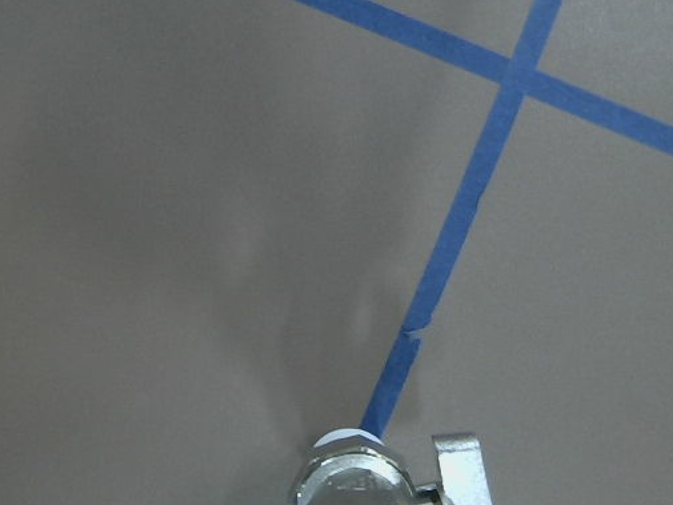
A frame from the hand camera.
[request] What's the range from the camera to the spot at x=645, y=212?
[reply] ~241 millimetres
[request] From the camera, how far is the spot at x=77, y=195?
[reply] ~232 millimetres
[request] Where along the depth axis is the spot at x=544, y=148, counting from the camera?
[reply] ~238 millimetres
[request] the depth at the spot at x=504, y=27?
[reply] ~235 millimetres
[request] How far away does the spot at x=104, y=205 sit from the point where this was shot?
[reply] ~233 millimetres
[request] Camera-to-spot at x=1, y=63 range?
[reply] ~228 millimetres
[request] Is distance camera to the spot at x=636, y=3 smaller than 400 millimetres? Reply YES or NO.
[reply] YES
